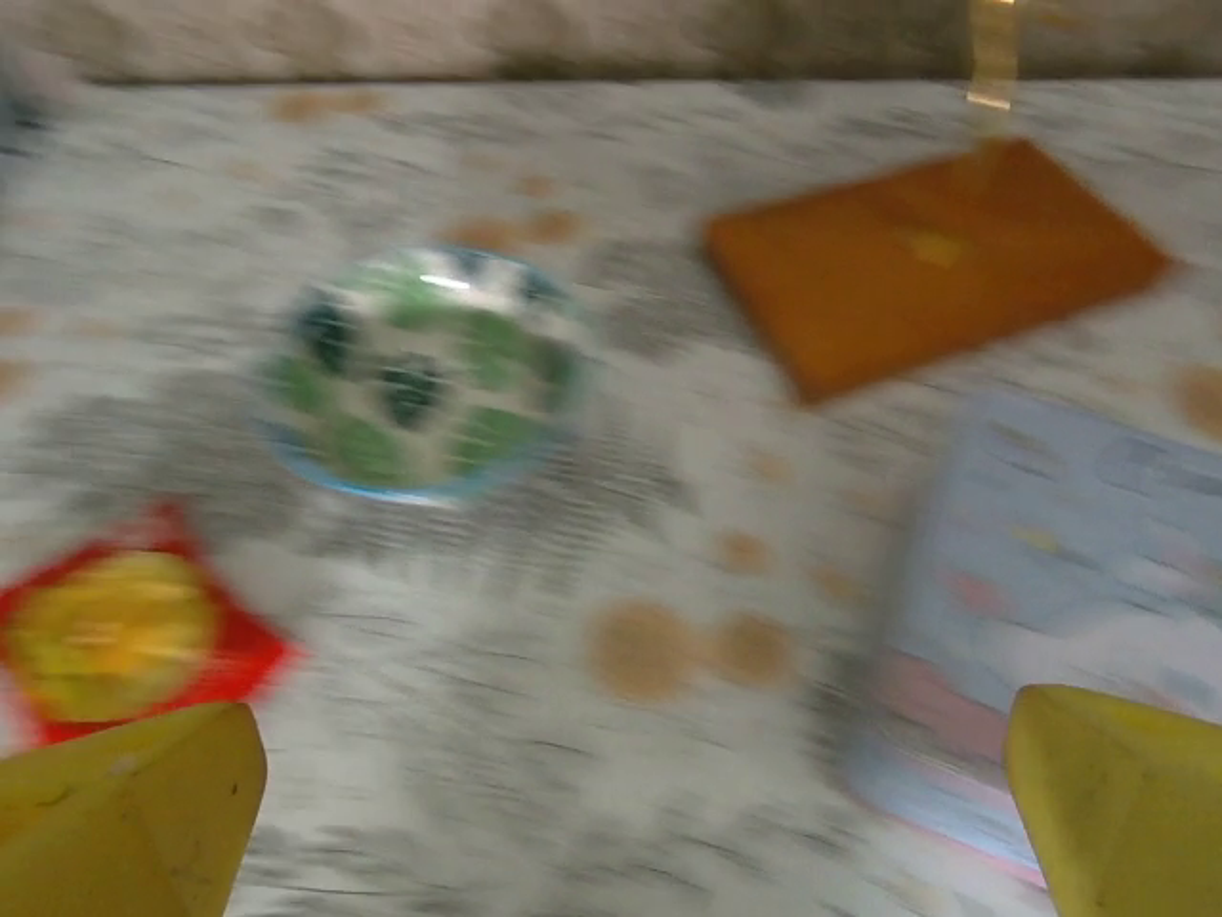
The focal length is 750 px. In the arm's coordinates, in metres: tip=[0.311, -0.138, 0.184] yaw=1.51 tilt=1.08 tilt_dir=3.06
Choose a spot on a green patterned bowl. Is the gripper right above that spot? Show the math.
Green patterned bowl: at (422, 365)
Spot straight below the gripper: (615, 886)
Error right in the image: about -0.084 m
Error up in the image: about 0.201 m
Image right, in the arm's axes = (cos(yaw), sin(yaw)) = (cos(1.51), sin(1.51)) = (0.061, 0.998)
Image up, in the arm's axes = (-sin(yaw), cos(yaw)) = (-0.998, 0.061)
Move = error right * image right + error up * image up = -0.084 * (0.061, 0.998) + 0.201 * (-0.998, 0.061) = (-0.206, -0.072) m
Goal = tip + move = (0.311, -0.138) + (-0.206, -0.072) = (0.105, -0.210) m
Distance to move = sqrt((-0.206)^2 + (-0.072)^2) = 0.218 m
Lined up (within 0.02 m)? 0.218 >= 0.02, so no
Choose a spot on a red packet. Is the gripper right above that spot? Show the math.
Red packet: at (125, 640)
Spot straight below the gripper: (615, 886)
Error right in the image: about -0.171 m
Error up in the image: about 0.074 m
Image right, in the arm's axes = (cos(yaw), sin(yaw)) = (cos(1.51), sin(1.51)) = (0.061, 0.998)
Image up, in the arm's axes = (-sin(yaw), cos(yaw)) = (-0.998, 0.061)
Move = error right * image right + error up * image up = -0.171 * (0.061, 0.998) + 0.074 * (-0.998, 0.061) = (-0.084, -0.166) m
Goal = tip + move = (0.311, -0.138) + (-0.084, -0.166) = (0.227, -0.304) m
Distance to move = sqrt((-0.084)^2 + (-0.166)^2) = 0.186 m
Lined up (within 0.02 m)? 0.186 >= 0.02, so no
